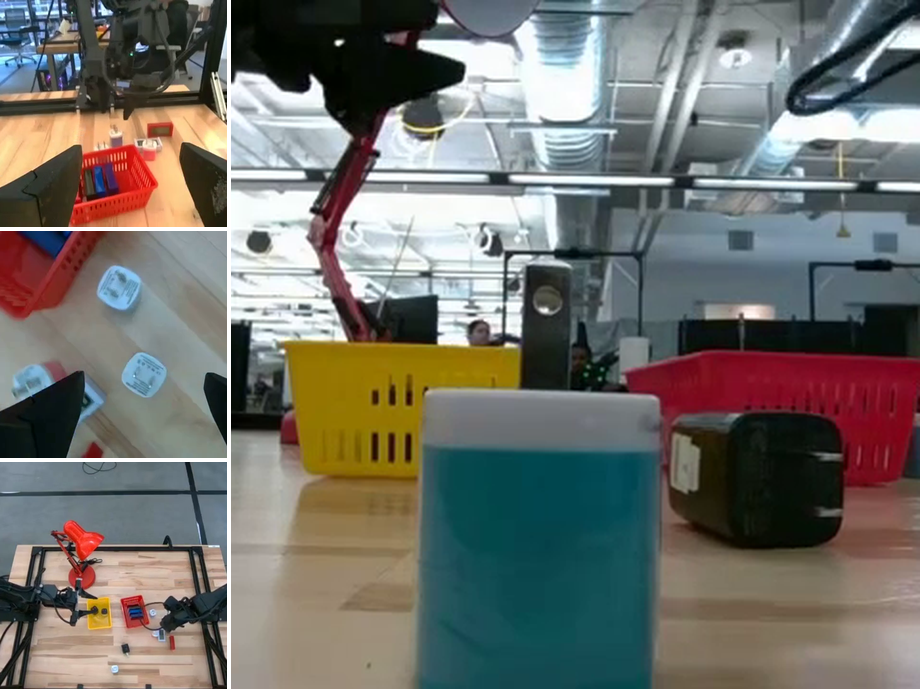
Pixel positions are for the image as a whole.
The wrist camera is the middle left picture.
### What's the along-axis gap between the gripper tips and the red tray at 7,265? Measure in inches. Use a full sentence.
Looking down the gripper's axis, the fingertips are behind the red tray at 7,265 by 4.5 in.

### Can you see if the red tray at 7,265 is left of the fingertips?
Yep.

